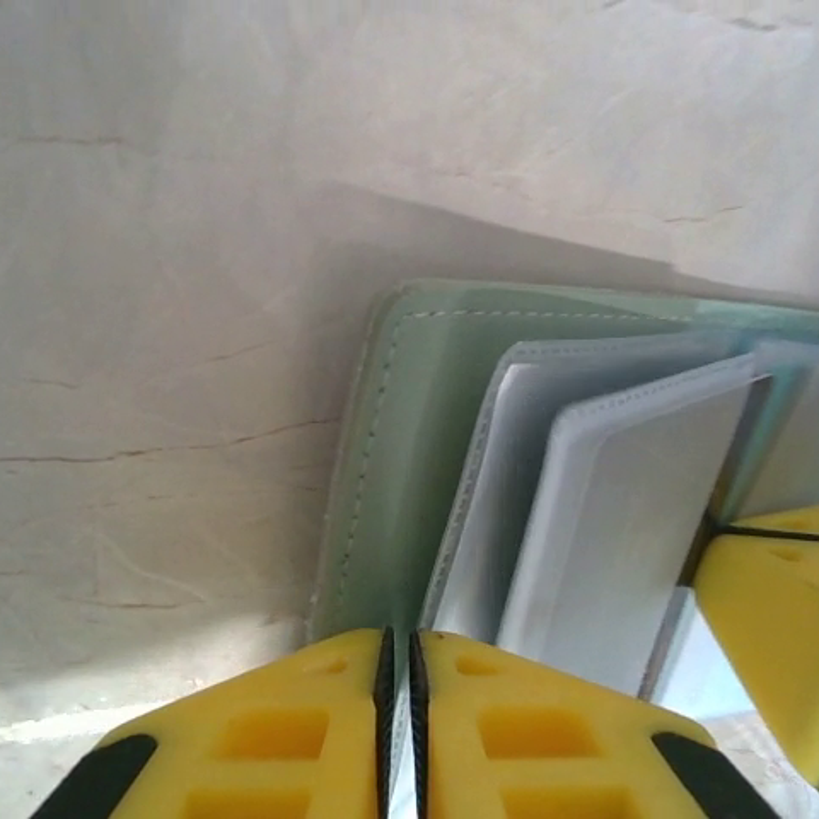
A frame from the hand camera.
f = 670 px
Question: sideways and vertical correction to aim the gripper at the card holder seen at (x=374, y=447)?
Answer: left 0 cm / up 3 cm

